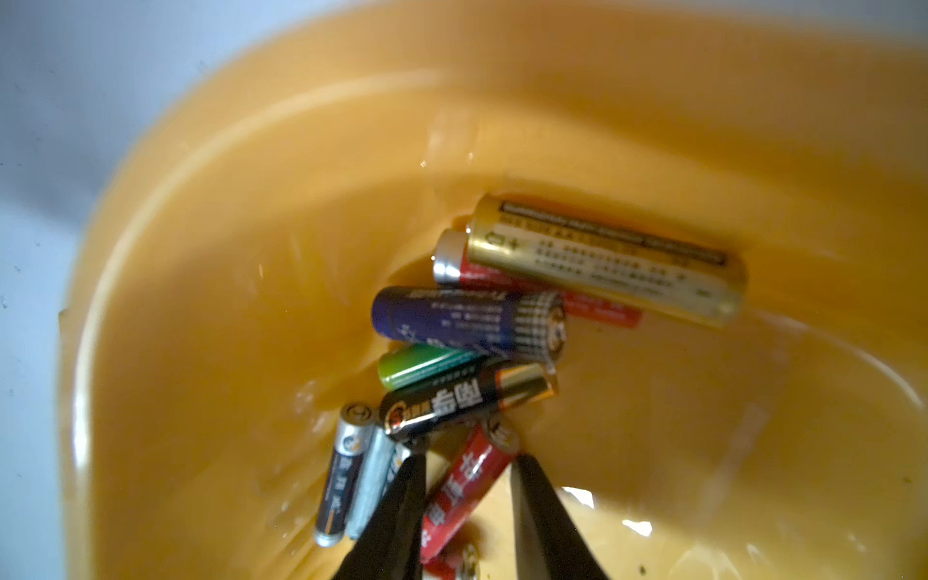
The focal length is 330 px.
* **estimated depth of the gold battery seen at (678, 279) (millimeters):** 66
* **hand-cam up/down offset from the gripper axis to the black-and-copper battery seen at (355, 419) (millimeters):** up: 11
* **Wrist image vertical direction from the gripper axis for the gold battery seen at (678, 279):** up
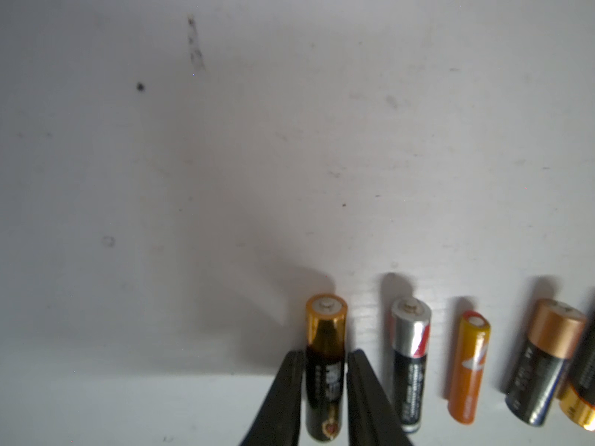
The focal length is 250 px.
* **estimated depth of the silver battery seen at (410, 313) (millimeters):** 86
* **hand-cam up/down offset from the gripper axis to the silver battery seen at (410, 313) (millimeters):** up: 22
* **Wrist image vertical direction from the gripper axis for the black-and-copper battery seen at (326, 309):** up
